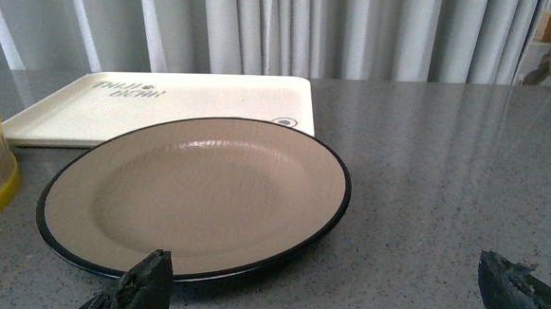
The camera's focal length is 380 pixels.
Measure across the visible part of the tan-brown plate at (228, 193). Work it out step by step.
Actual size ~ 21.2 cm
Edge pixels: (37, 211), (350, 187)
Size in pixels = sqrt((350 - 37)**2 + (211 - 187)**2) = 314 px
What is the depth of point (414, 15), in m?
0.656
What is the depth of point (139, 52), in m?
0.721
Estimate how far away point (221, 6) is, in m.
0.634
